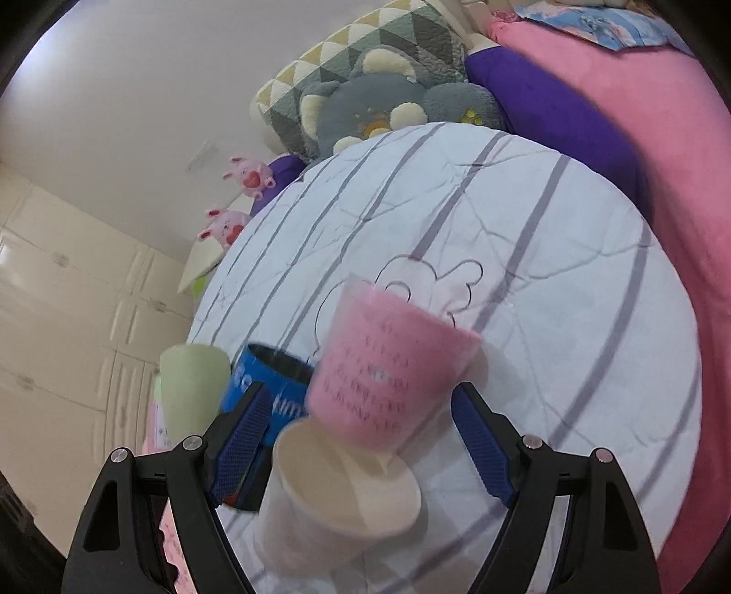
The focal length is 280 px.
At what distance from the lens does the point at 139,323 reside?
1.427m

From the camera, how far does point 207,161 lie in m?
1.060

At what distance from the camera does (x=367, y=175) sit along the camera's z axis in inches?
9.63

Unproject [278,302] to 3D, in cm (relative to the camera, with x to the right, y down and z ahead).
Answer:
(-7.6, -1.0, 25.6)

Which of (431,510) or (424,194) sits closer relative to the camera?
(431,510)

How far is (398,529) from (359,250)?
0.606ft

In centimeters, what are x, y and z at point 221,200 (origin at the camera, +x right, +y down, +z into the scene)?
(-75.2, -60.9, 130.6)

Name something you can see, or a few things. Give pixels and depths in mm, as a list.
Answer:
- round striped table (571,366): 101 mm
- pink cup (389,370): 105 mm
- white paper cup (341,498): 99 mm

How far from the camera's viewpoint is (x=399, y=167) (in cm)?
22.0

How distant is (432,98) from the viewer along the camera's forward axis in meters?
0.512

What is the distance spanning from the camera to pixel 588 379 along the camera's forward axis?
93 millimetres

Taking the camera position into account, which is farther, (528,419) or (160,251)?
(160,251)

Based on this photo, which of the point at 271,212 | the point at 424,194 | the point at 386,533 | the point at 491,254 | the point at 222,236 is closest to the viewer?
the point at 386,533

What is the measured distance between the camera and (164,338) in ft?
5.136

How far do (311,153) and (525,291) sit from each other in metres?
0.885

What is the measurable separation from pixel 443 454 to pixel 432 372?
0.175ft

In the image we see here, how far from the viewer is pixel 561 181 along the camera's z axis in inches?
5.08

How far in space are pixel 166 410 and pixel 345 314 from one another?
221 mm
